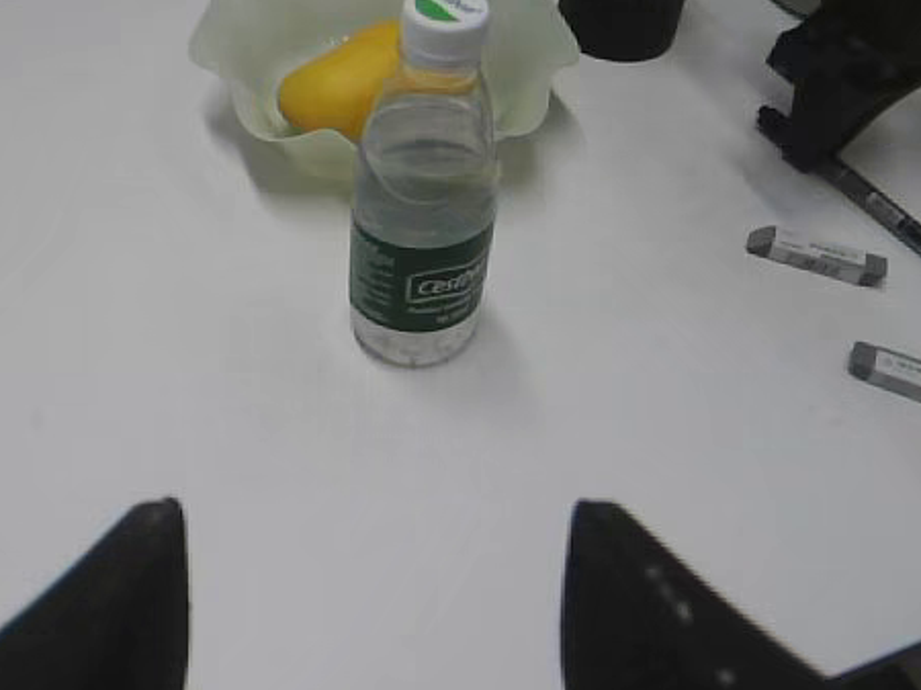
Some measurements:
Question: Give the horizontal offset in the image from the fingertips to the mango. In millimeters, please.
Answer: 16 left

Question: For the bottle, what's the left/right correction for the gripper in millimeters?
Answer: 24 right

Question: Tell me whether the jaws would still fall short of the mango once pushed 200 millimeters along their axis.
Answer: yes

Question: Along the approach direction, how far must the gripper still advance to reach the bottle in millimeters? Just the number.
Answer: 275

